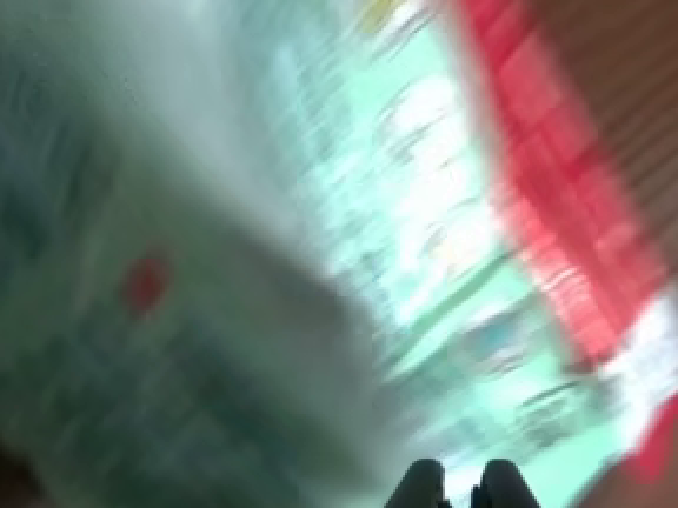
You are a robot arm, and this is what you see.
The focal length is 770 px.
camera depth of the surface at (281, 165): 4.4 in.
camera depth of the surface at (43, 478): 4.1 in.
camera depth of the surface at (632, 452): 6.4 in.
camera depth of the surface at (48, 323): 4.0 in.
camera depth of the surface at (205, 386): 4.3 in.
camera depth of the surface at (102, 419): 4.1 in.
